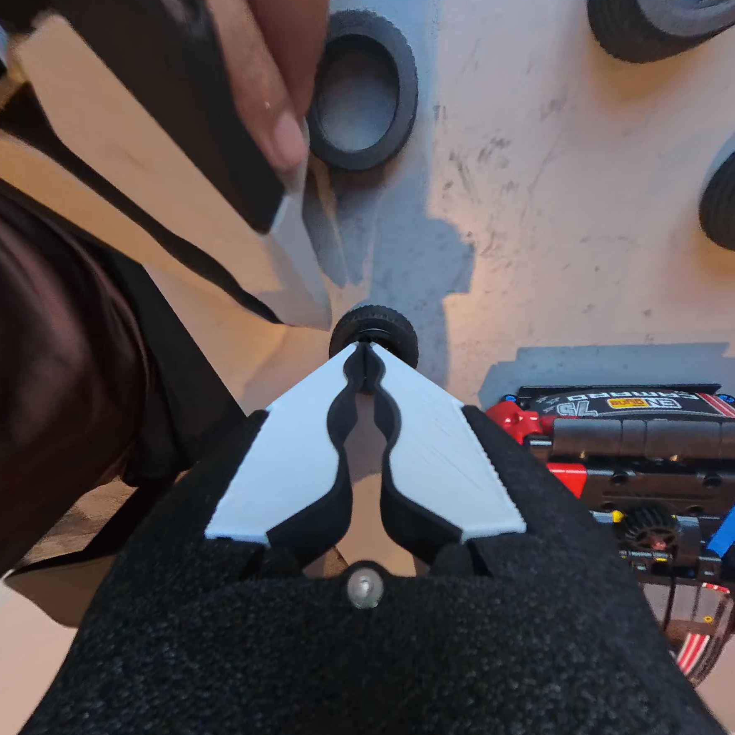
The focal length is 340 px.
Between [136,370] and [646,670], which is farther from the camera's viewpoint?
[136,370]

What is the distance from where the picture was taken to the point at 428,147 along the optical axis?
128mm

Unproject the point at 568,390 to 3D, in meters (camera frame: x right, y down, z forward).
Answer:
(0.101, 0.012, 0.166)

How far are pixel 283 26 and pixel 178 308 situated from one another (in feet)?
0.44

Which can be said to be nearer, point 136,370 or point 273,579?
point 273,579

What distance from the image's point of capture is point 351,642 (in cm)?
4.5

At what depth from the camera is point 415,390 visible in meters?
0.10

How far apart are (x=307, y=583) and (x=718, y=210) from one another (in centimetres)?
17.3

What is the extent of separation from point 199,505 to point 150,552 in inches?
0.43

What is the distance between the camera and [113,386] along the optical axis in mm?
272

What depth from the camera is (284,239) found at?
8.4 cm

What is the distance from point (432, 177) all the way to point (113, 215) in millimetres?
107

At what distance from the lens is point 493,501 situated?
0.226 ft

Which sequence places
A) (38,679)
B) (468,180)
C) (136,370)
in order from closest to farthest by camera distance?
(468,180)
(136,370)
(38,679)

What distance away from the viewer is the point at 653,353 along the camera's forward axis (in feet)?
0.51

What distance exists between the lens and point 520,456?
0.08 meters

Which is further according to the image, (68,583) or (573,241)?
(68,583)

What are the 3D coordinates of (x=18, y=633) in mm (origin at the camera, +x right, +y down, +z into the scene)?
(-833, 638, 791)

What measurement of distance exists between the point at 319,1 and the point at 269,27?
0.01 m

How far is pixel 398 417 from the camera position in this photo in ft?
0.31

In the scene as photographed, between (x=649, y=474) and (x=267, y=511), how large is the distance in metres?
0.15

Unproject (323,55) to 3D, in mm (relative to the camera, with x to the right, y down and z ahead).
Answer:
(-14, -102, 112)

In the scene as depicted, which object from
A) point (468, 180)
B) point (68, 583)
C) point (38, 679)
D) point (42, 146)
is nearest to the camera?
point (42, 146)
